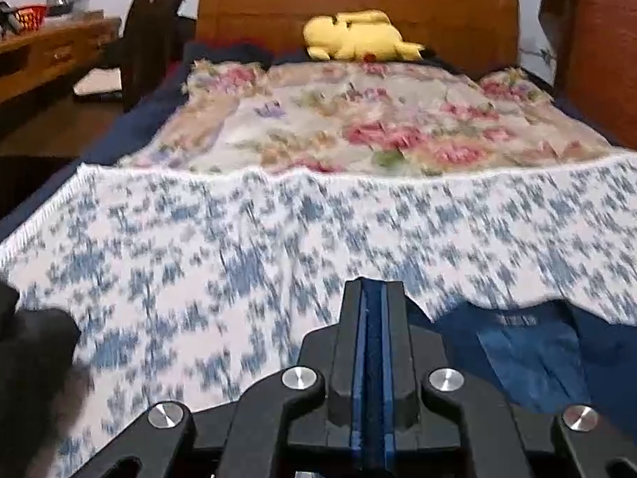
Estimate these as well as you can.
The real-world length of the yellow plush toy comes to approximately 0.36 m.
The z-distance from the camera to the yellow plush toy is 1.49 m.
